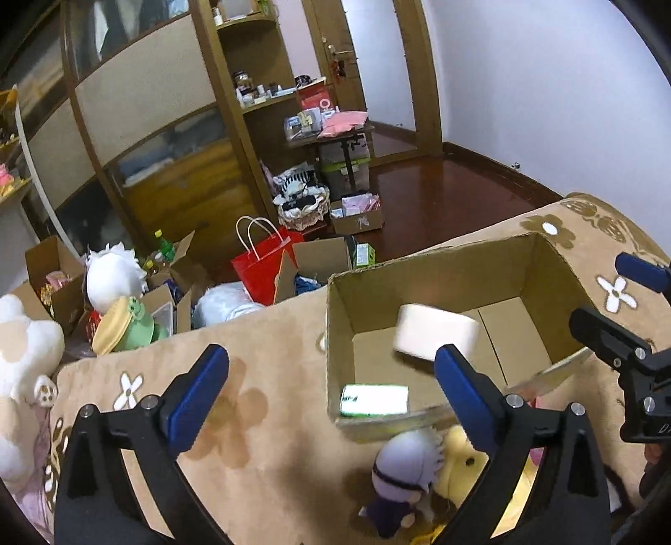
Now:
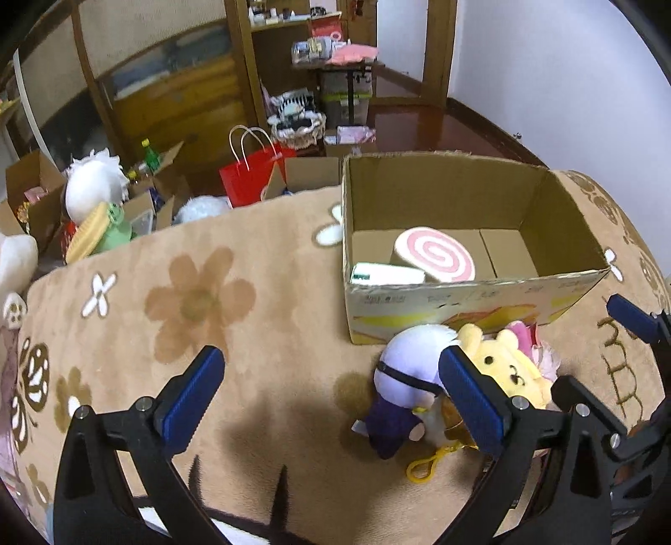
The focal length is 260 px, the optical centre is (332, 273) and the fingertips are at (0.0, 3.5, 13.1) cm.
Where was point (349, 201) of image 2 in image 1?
[336, 325]
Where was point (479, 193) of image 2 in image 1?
[468, 279]
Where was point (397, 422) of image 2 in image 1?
[392, 513]
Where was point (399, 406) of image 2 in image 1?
[392, 500]
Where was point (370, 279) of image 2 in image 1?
[357, 402]
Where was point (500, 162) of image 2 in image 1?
[486, 243]
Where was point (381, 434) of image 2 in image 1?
[378, 521]
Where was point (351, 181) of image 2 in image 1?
[341, 298]
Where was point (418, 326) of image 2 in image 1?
[408, 433]
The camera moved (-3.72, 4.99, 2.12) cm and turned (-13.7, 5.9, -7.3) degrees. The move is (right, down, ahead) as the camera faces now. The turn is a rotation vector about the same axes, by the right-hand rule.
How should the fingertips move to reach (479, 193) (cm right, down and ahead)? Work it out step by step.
Match in image 1: (468, 279)
Lens distortion: too large to triangulate
Depth ~ 24.6 cm
Right of the camera ~ 16.4 cm
Down from the camera ~ -9.0 cm
Offset = (right, down, depth) - fingertips = (16.4, -9.0, 24.6) - (0.0, 3.5, 13.1) = (16.4, -12.5, 11.5) cm
Between the fingers? no
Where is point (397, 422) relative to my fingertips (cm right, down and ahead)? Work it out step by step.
Match in image 1: (392, 513)
Lens distortion: large, but it has little effect on this depth
Without the rotation = (392, 513) rotated by (13.7, -5.9, 7.3) degrees = (335, 418)
Disparity in x = 335 - 397 = -62 px
Pixels from centre = 335 - 332 = 3 px
Depth = (focal length * move right - pixels from centre * move ahead) / disparity = (260 * (-3.72) - 3 * 2.12) / (-62) = (-967.2 - 6.36) / (-62) = -973.56 / (-62) = 15.7 cm
Right of the camera ~ 4.6 cm
Down from the camera ~ 10.5 cm
Offset = (right, down, depth) - fingertips = (4.6, 10.5, 15.7) - (0.0, 3.5, 13.1) = (4.6, 7.0, 2.6) cm
Between the fingers? no
